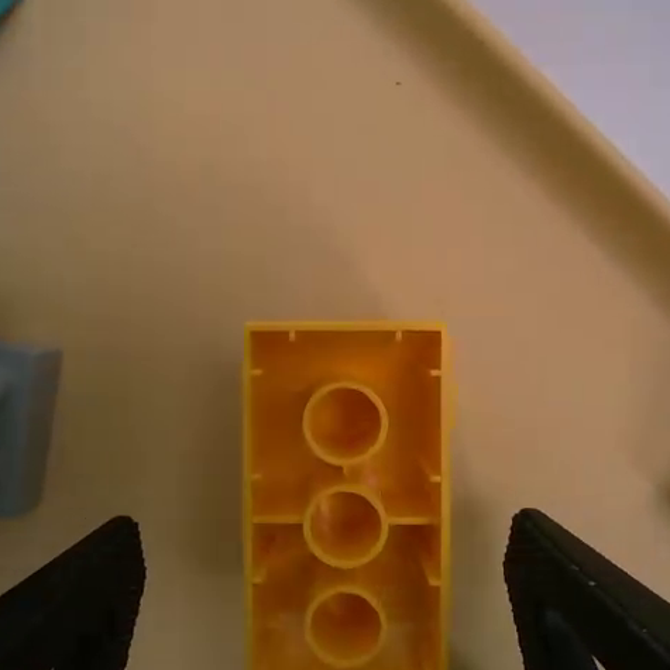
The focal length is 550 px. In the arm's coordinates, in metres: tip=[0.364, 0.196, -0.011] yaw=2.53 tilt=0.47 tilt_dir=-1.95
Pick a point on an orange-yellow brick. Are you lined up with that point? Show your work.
Orange-yellow brick: pixel (346, 422)
Going straight down, the gripper lands at: (326, 543)
Error right in the image ≈ 0.003 m
Error up in the image ≈ 0.022 m
Image right, in the arm's axes = (cos(yaw), sin(yaw)) = (cos(2.53), sin(2.53)) = (-0.819, 0.574)
Image up, in the arm's axes = (-sin(yaw), cos(yaw)) = (-0.574, -0.819)
Move = error right × image right + error up × image up = 0.003 × (-0.819, 0.574) + 0.022 × (-0.574, -0.819) = (-0.015, -0.016) m
Goal = tip + move = (0.364, 0.196) + (-0.015, -0.016) = (0.349, 0.180) m
Length of the move = √((-0.015)² + (-0.016)²) = 0.022 m
Lined up (within 0.02 m)? 0.022 ≥ 0.02, so no
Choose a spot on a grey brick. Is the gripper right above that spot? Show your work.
Grey brick: pixel (11, 422)
Going straight down, the gripper lands at: (326, 543)
Error right in the image ≈ -0.061 m
Error up in the image ≈ 0.019 m
Image right, in the arm's axes = (cos(yaw), sin(yaw)) = (cos(2.53), sin(2.53)) = (-0.819, 0.574)
Image up, in the arm's axes = (-sin(yaw), cos(yaw)) = (-0.574, -0.819)
Move = error right × image right + error up × image up = -0.061 × (-0.819, 0.574) + 0.019 × (-0.574, -0.819) = (0.039, -0.051) m
Goal = tip + move = (0.364, 0.196) + (0.039, -0.051) = (0.403, 0.145) m
Length of the move = √(0.039² + (-0.051)²) = 0.064 m
Lined up (within 0.02 m)? 0.064 ≥ 0.02, so no
